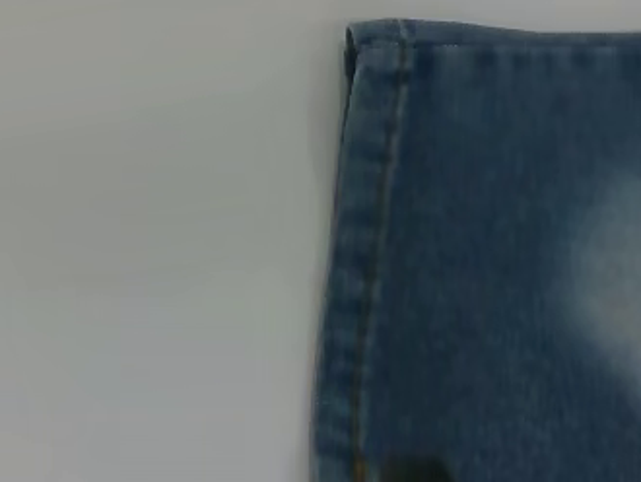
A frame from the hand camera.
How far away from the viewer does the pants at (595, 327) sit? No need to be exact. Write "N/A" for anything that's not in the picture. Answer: approx. 41 centimeters
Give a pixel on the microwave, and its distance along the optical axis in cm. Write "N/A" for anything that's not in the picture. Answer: N/A
